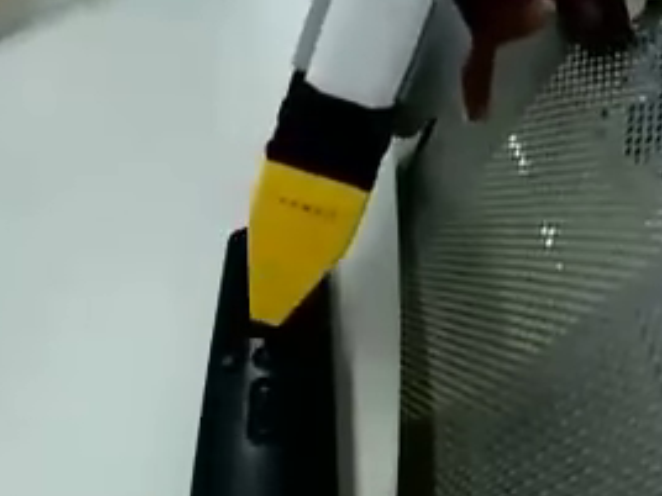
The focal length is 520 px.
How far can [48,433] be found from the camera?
0.13 metres

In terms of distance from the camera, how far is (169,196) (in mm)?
233

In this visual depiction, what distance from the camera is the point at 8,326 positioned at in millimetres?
164

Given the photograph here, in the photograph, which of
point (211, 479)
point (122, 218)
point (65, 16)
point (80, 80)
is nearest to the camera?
point (211, 479)

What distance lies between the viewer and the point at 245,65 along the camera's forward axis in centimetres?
37.0

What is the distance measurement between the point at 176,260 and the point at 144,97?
0.17 metres

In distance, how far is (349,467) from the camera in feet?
0.44

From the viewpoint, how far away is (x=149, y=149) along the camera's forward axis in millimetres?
266

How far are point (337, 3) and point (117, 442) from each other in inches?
5.10

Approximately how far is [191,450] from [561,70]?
19.4cm

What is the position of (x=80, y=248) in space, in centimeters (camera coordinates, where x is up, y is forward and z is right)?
(0.0, 20.1, -10.4)

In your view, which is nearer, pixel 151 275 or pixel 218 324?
pixel 218 324

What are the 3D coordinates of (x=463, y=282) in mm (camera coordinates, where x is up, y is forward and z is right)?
(-13, 194, 50)

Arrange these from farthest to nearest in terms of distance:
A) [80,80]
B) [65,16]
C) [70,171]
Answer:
[65,16], [80,80], [70,171]

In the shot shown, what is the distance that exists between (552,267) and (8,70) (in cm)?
43.8

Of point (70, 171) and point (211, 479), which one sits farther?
point (70, 171)

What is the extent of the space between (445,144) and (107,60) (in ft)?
0.96

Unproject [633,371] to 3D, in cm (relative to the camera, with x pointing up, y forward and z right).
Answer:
(-3.2, 12.1, 8.3)

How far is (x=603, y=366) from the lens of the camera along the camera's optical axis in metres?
0.13

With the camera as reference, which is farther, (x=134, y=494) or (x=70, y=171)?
(x=70, y=171)

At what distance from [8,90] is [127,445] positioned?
0.33 m

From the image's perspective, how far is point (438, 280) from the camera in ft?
0.67

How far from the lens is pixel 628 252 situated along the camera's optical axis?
139mm
